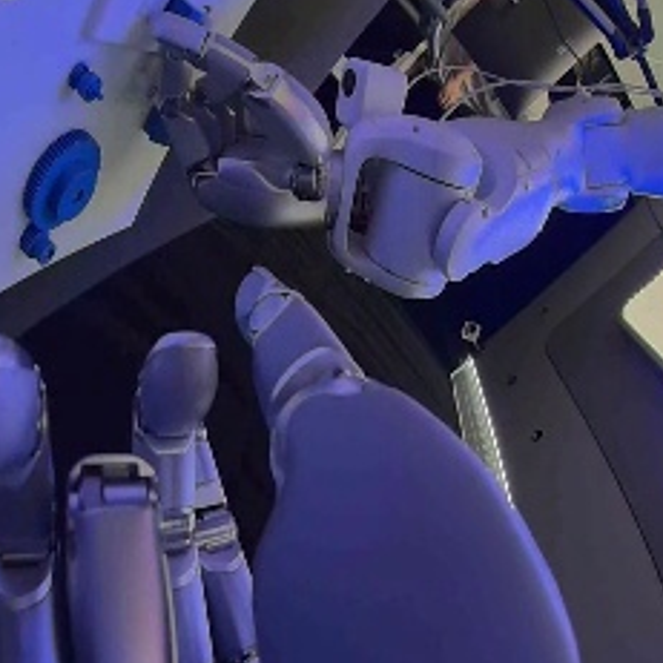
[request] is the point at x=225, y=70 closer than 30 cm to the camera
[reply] yes
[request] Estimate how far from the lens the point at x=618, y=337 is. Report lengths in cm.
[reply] 188.9 cm
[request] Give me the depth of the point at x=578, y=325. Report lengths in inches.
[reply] 85.8 in
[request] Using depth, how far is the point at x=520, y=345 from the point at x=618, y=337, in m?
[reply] 0.681 m
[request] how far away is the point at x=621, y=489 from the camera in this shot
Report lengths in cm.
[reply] 136.1 cm
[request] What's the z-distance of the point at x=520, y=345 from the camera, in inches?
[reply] 97.3 in
